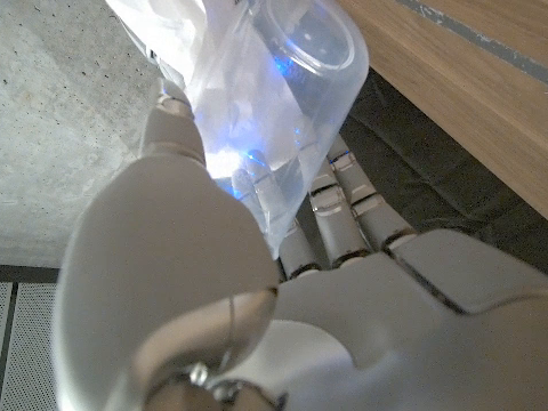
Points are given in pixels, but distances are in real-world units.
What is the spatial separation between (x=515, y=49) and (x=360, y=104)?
428mm

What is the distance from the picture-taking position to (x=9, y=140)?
787mm

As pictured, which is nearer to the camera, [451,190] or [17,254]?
[451,190]

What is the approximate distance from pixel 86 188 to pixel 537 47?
1254 mm

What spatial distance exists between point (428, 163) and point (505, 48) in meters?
0.287

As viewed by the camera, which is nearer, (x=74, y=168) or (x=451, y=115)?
(x=451, y=115)

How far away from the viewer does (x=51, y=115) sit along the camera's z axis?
0.791m

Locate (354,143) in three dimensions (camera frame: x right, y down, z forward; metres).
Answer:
(0.194, -0.138, 0.621)

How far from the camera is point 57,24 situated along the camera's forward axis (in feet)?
2.161

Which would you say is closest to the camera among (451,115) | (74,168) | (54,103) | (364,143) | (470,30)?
(470,30)

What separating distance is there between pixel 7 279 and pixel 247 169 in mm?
1520

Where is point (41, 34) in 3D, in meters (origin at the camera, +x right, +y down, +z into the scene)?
(-0.603, -0.407, 0.660)

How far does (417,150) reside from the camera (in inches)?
20.62

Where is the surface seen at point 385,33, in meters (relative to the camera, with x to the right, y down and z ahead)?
(0.186, -0.264, 0.435)

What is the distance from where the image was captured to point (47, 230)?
3.489 feet

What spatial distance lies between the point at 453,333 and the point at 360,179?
8.3 cm

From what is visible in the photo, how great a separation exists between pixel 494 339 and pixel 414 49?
0.435 metres

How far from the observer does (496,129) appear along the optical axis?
1.108 feet

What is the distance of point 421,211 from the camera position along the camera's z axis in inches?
19.22

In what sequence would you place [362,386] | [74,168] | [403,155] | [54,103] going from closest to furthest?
[362,386] → [403,155] → [54,103] → [74,168]

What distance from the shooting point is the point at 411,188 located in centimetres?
51.0

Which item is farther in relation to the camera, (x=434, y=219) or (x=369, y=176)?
(x=369, y=176)

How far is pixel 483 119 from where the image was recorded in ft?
1.140
